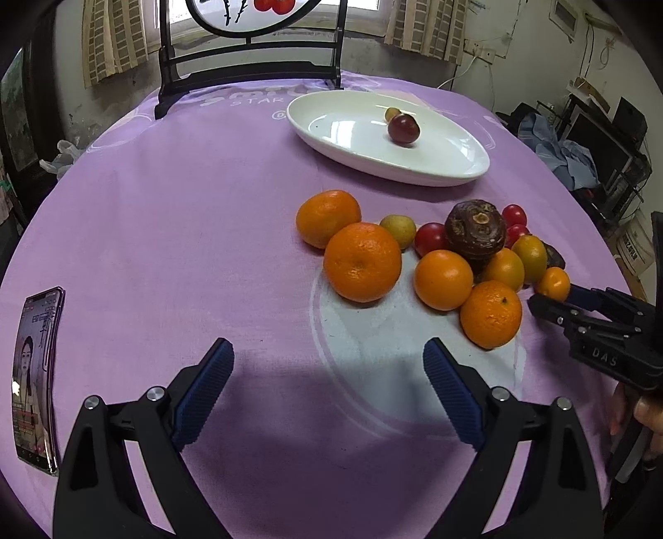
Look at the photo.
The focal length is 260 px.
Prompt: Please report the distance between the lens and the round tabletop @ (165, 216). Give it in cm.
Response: The round tabletop @ (165, 216) sits about 18.3 centimetres away.

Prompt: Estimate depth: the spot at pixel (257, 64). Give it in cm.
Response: 35.7 centimetres.

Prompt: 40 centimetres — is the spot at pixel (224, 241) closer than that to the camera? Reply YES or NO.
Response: YES.

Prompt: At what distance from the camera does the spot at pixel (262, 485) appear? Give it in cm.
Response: It's roughly 9.0 centimetres from the lens.

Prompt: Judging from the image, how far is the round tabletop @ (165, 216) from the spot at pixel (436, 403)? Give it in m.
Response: About 0.243 metres, straight-line.

